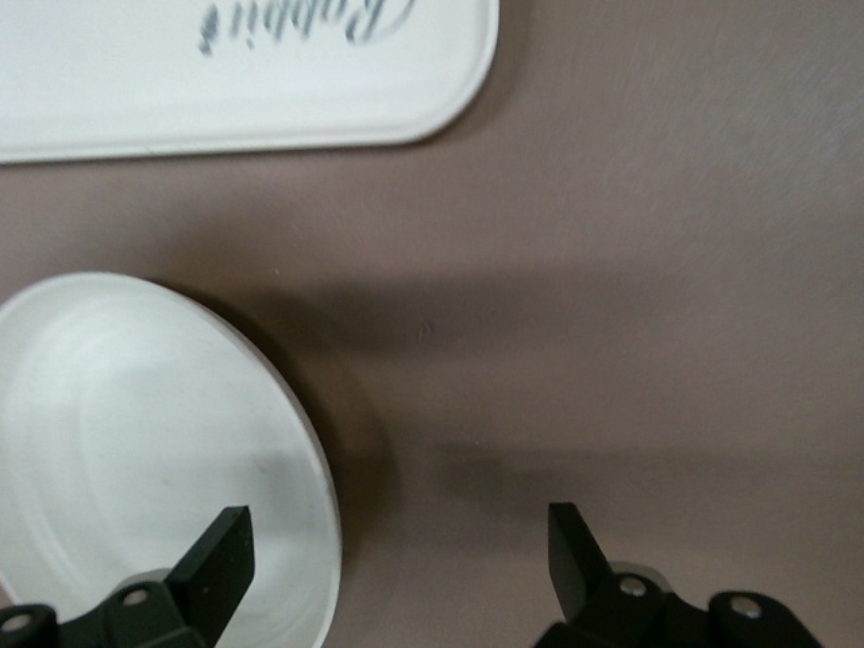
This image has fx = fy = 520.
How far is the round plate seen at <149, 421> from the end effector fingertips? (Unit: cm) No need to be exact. roughly 14 centimeters
